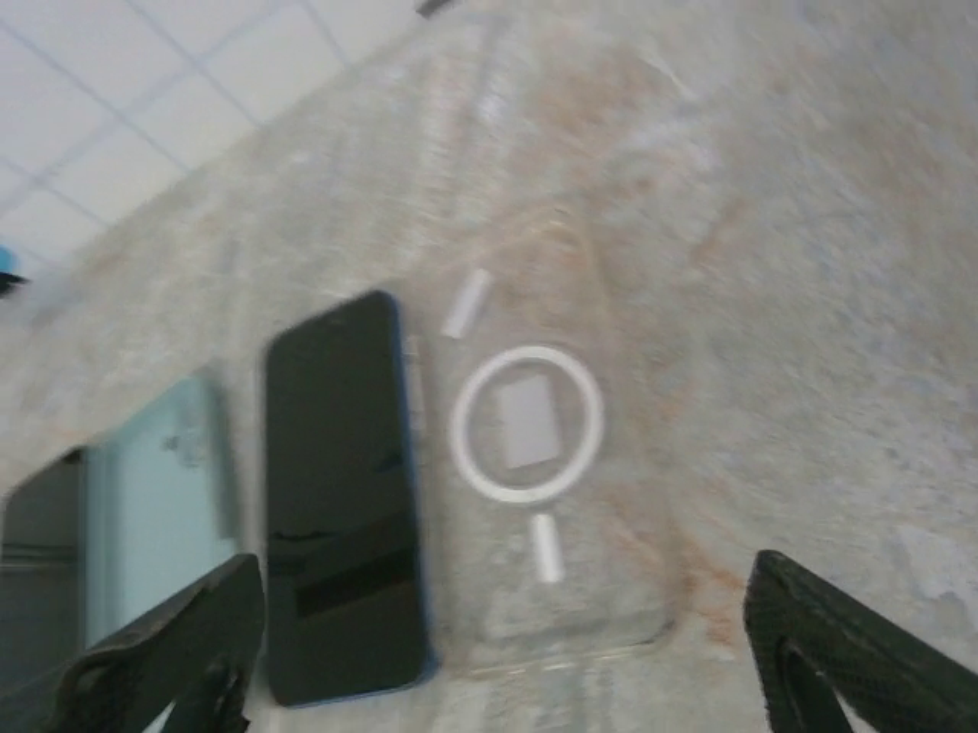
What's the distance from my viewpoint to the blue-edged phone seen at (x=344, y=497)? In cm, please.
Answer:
21.7 cm.
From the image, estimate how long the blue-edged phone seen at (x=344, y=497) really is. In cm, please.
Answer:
14.5 cm.
